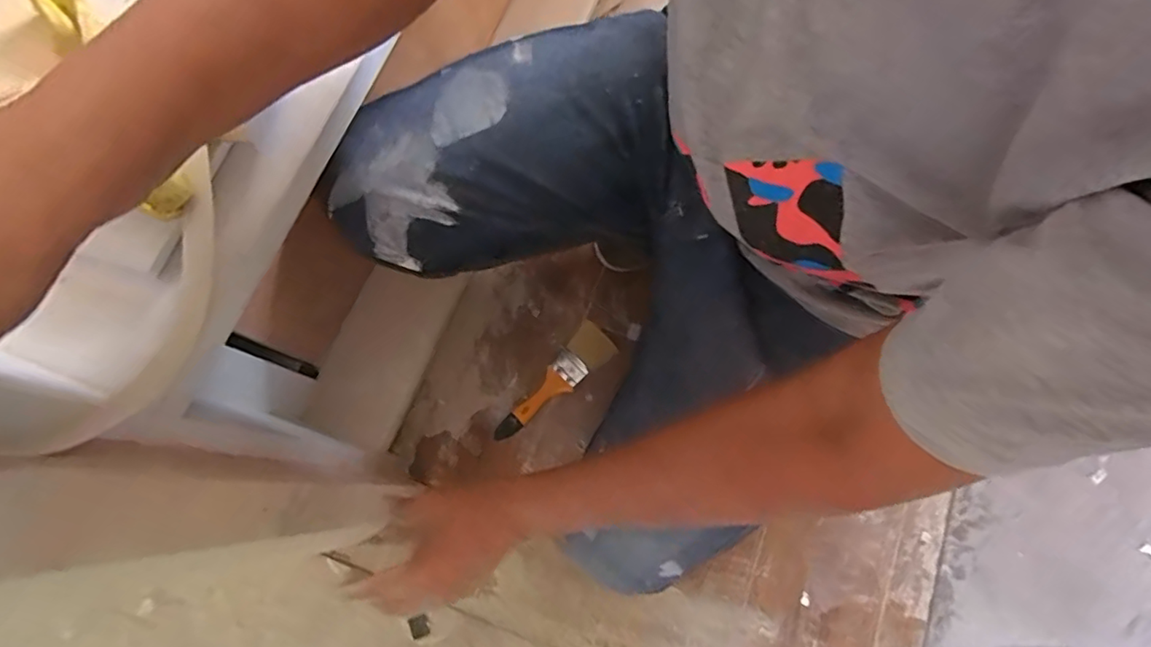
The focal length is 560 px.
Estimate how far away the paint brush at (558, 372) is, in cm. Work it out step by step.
Opposite edges: (594, 323), (498, 440)
Actual size across the line of sight ≈ 19.5 cm
Size in the image = √((594 − 498)² + (440 − 323)²) = 151 px
Distance from the camera = focal length × actual size ÷ size in the image = 560 × 19.5 ÷ 151 = 72.3 cm
